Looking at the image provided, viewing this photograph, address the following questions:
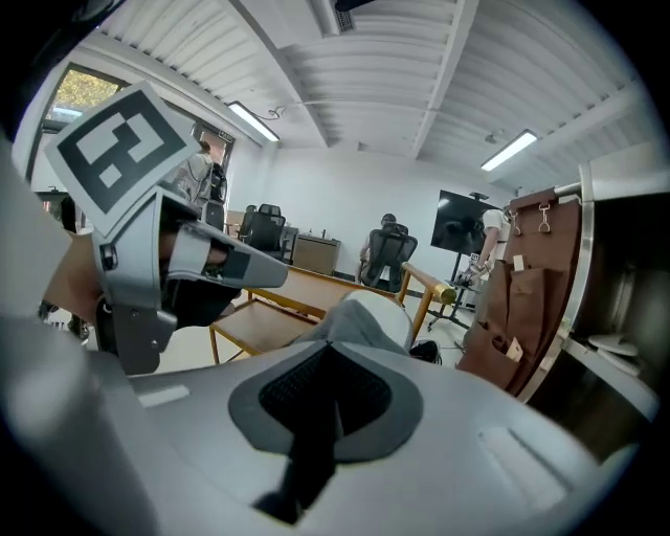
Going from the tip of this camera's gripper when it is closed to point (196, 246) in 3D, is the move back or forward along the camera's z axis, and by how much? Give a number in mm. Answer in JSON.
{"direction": "back", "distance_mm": 28}

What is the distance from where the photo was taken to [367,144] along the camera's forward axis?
2.76m

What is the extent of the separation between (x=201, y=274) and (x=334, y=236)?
122.14 inches

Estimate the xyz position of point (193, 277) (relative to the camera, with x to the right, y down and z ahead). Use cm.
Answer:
(-9.1, 0.9, 8.4)

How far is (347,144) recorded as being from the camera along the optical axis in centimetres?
284.3

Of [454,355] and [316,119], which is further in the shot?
[316,119]

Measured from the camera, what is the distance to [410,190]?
267.3cm

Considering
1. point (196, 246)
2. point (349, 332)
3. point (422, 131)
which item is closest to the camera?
point (196, 246)

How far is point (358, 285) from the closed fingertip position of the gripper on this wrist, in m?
0.51

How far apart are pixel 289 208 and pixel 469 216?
3.22m

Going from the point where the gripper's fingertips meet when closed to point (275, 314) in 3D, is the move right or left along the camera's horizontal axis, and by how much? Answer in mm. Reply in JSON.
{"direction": "left", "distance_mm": 251}

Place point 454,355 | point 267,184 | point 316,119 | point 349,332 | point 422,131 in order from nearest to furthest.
point 349,332, point 454,355, point 422,131, point 316,119, point 267,184

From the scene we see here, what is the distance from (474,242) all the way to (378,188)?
195.0 cm

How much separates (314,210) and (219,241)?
328.0 centimetres

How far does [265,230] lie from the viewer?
2.28 metres

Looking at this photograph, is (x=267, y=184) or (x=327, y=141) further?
(x=267, y=184)

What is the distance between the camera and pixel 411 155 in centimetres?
250.2

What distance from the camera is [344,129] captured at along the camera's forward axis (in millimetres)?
2411

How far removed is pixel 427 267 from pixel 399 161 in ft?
7.08

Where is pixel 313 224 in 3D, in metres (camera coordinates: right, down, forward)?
(-0.377, -0.826, 3.207)

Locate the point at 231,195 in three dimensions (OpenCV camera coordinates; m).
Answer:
(-2.119, -1.467, 2.868)

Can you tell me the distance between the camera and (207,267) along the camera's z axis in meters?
0.09

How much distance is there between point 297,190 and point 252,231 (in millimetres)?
1564

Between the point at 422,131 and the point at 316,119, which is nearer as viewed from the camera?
the point at 422,131

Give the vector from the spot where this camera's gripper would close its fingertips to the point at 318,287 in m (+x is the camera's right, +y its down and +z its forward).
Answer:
(-0.037, 0.026, 0.425)

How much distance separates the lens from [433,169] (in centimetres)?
251.0

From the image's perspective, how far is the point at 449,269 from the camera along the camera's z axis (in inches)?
104.27
